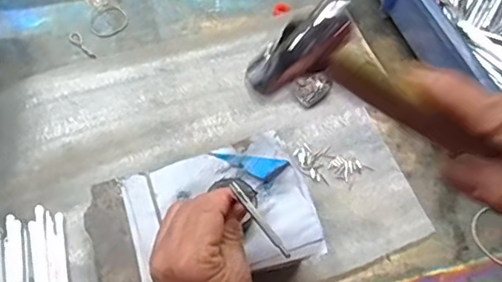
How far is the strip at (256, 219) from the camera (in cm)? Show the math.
Opposite edges: (231, 180), (287, 258)
Actual size ≈ 6.2 cm
Apparent size = √((287 − 231)² + (258 − 180)²) = 96 px
Focal length ≈ 540 px
Distance from the camera = focal length × actual size ÷ apparent size = 540 × 6.2 ÷ 96 = 34.9 cm
